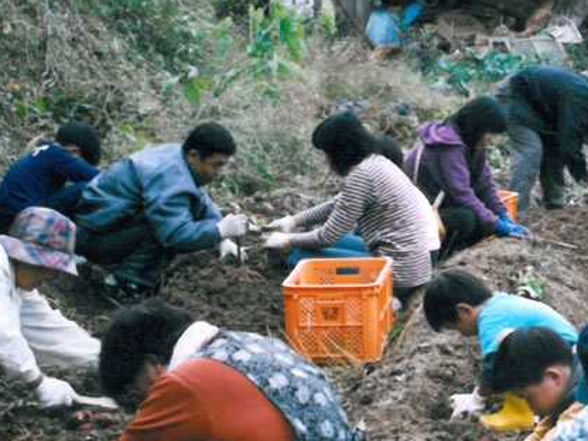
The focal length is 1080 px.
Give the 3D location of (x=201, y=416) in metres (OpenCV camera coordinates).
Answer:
(-0.24, 0.51, 2.89)

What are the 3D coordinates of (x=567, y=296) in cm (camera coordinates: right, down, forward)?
(162, 45, 633)

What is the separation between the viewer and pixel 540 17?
16889 millimetres

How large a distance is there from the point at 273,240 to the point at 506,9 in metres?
12.3

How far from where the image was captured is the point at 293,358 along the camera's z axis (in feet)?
10.2

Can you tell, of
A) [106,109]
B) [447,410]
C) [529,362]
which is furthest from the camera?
[106,109]

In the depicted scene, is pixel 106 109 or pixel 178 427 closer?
pixel 178 427

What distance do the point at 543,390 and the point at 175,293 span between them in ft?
10.5

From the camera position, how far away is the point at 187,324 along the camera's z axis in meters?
3.23

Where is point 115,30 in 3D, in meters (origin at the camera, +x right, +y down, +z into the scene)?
(-1.61, -1.72, 9.88)

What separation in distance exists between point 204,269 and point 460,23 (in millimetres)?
11210

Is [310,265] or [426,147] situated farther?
[426,147]

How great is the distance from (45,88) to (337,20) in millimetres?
9974

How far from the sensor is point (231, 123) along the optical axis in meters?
9.06

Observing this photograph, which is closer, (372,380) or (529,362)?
(529,362)

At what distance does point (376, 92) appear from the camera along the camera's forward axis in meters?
12.1

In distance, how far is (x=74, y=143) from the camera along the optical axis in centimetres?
650

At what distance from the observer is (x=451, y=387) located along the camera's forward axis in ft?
16.1

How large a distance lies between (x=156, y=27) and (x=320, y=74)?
2.12 metres

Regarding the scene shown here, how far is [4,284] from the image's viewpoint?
14.6 feet

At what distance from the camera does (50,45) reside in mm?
8455

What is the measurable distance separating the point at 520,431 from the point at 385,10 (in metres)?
13.4

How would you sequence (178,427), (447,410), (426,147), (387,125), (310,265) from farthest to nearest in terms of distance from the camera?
(387,125) → (426,147) → (310,265) → (447,410) → (178,427)
